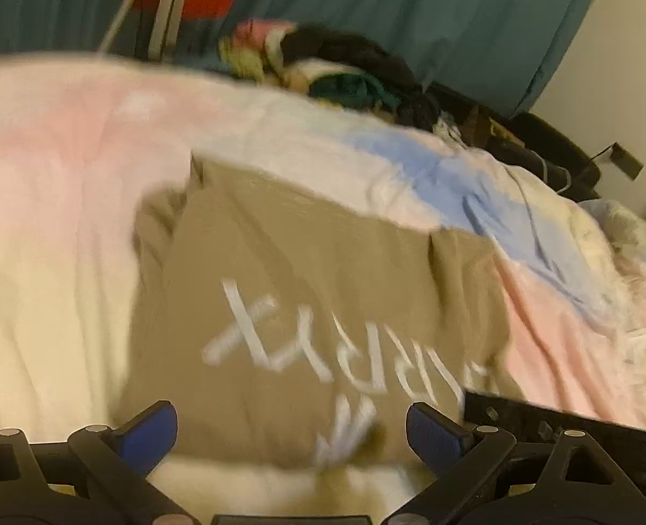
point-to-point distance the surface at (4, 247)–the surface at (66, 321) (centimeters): 8.4
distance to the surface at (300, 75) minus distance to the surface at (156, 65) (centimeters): 19.9
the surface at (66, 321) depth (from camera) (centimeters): 19.5
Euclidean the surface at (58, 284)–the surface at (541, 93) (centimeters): 224.4
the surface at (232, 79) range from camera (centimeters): 116.9
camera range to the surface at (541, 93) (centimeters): 176.8
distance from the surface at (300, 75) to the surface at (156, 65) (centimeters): 42.4
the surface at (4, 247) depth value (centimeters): 20.9
